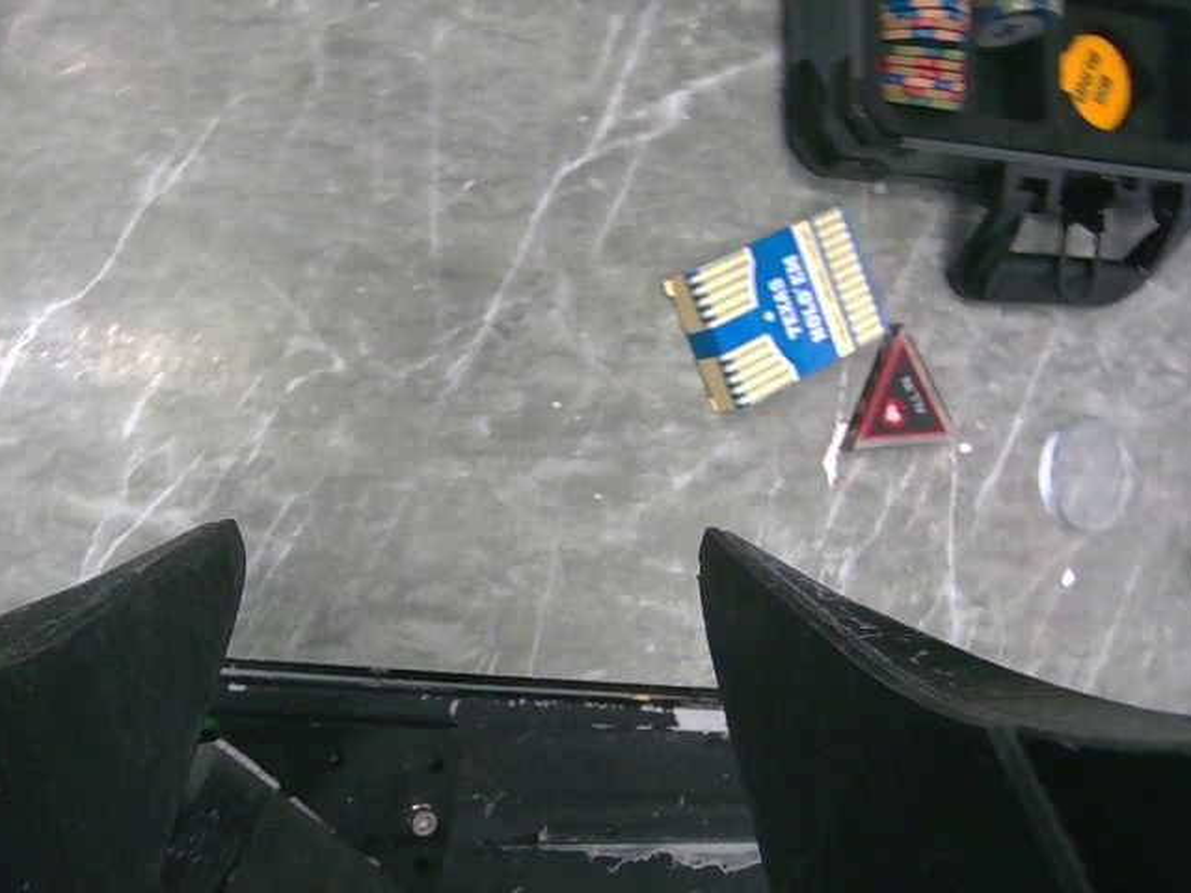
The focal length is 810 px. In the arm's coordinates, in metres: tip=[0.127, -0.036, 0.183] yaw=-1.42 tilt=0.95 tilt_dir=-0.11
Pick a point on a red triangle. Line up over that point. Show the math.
Red triangle: pixel (899, 413)
Going straight down, the gripper lands at: (329, 501)
Offset right in the image ≈ 0.278 m
Offset up in the image ≈ 0.043 m
Image right, in the arm's axes = (cos(yaw), sin(yaw)) = (cos(-1.42), sin(-1.42)) = (0.150, -0.989)
Image up, in the arm's axes = (-sin(yaw), cos(yaw)) = (0.989, 0.150)
Move = offset right * image right + offset up * image up = 0.278 * (0.150, -0.989) + 0.043 * (0.989, 0.150) = (0.084, -0.268) m
New position = tip + move = (0.127, -0.036) + (0.084, -0.268) = (0.211, -0.304) m
Length of the move = sqrt(0.084^2 + (-0.268)^2) = 0.281 m
Lined up before the move (within 0.02 m)? 0.281 >= 0.02, so no
